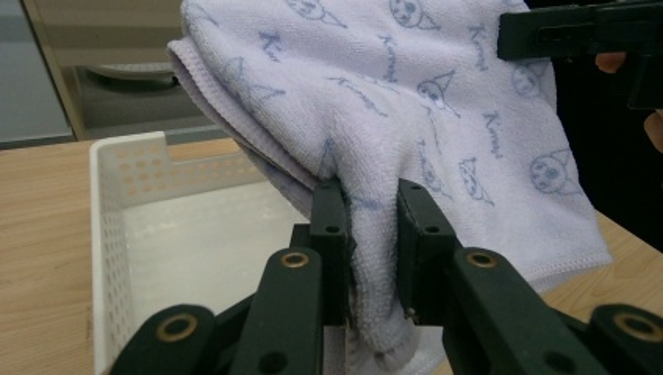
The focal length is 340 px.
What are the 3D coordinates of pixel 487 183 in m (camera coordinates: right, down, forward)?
(0.075, -0.002, 0.164)

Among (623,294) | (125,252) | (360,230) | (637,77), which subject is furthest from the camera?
(623,294)

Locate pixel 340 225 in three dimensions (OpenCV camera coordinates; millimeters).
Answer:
(2, 9, 80)

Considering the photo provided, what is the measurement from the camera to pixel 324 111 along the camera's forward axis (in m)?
0.111

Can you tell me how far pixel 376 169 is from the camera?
0.318ft

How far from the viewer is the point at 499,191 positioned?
0.543ft

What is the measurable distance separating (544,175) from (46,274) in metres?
0.394

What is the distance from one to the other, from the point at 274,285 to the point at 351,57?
0.401 feet

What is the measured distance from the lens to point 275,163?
11.1 cm

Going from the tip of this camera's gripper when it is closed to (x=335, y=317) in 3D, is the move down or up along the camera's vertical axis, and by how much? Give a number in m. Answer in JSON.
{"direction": "down", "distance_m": 0.023}

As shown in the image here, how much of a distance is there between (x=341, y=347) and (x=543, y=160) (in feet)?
0.483

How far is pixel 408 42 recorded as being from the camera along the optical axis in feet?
0.557

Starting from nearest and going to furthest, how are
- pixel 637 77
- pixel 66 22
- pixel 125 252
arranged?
1. pixel 637 77
2. pixel 125 252
3. pixel 66 22

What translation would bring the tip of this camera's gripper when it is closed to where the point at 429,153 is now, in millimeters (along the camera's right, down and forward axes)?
(30, -21, 26)

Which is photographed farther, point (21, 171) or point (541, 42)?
point (21, 171)

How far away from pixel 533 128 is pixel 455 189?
0.072 m

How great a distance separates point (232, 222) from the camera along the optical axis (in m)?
0.378

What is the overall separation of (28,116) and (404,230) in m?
1.517

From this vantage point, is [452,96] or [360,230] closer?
[360,230]

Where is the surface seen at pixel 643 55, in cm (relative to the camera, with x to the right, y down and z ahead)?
(14.3, -6.1, 15.5)

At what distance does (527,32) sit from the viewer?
0.581 ft

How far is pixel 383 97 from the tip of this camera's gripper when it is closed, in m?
0.054

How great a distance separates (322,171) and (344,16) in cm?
9.7

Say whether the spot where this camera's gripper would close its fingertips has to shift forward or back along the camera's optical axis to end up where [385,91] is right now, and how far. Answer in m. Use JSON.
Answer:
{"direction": "forward", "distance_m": 0.039}

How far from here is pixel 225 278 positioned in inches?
12.72

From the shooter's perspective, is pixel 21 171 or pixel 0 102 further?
pixel 0 102

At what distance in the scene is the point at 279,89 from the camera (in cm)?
11.0
